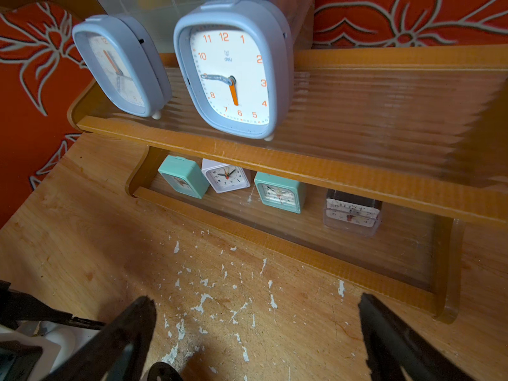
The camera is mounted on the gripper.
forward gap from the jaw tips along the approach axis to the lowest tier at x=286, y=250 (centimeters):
15.6
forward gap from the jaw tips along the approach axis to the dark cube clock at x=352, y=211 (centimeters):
14.5
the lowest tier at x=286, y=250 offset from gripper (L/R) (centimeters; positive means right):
4.0
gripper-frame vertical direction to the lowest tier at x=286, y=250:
down
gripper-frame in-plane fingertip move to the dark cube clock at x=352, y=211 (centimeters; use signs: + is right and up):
[11.0, -4.6]
